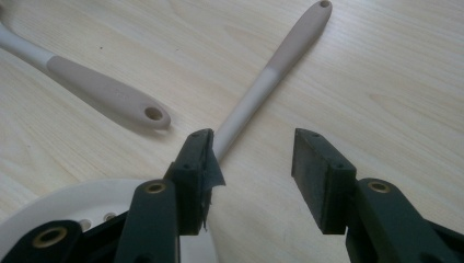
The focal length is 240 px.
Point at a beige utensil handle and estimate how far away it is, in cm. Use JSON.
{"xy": [99, 90], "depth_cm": 17.5}
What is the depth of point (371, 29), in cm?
23.5
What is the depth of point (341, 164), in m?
0.073
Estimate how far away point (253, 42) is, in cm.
22.3
